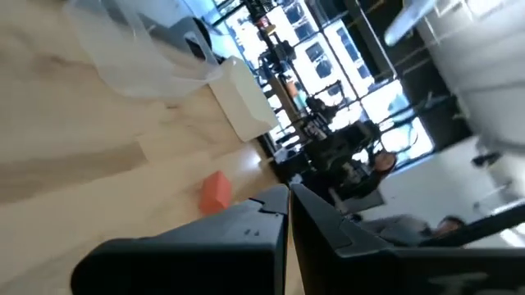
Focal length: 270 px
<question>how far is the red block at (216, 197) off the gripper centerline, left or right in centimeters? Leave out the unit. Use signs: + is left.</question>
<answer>+7.6</answer>
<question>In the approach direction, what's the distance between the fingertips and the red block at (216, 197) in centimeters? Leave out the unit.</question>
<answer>21.4</answer>
